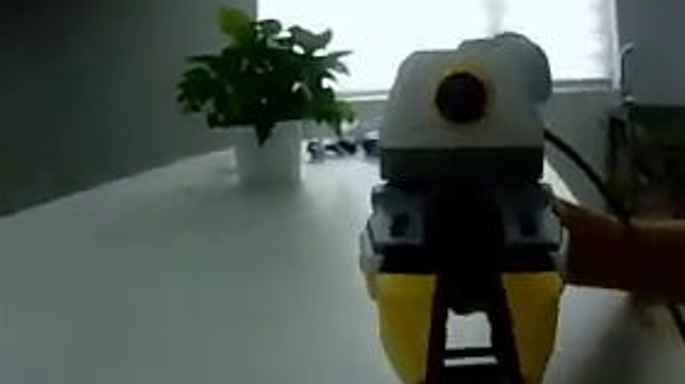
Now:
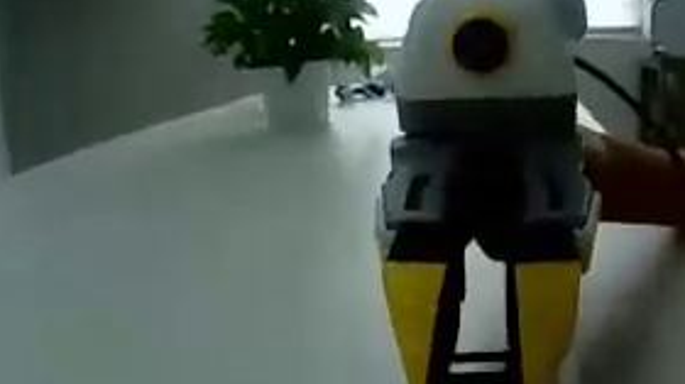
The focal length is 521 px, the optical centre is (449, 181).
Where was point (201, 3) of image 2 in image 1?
[175, 58]
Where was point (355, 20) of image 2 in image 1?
[327, 80]
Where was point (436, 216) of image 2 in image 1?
moved
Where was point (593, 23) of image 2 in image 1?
[561, 78]
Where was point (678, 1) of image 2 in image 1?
[647, 50]
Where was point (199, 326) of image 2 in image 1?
out of view
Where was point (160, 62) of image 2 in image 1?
[136, 110]
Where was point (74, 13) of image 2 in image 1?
[53, 57]
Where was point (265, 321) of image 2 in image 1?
[237, 381]
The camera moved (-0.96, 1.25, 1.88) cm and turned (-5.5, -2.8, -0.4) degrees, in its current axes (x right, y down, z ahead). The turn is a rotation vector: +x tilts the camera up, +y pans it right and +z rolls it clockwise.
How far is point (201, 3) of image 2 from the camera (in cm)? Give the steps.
Match in image 1: (175, 58)
Lens distortion: too large to triangulate
Depth by eye ~ 235.2 cm
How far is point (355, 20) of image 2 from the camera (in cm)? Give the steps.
Match in image 1: (327, 80)
Lens distortion: small
Corrected for the turn = (327, 80) rotated by (5.5, 2.8, 0.4) degrees = (352, 28)
Disparity in y = 28 - 20 = 8 px, too small to triangulate
Depth by eye ~ 100.5 cm
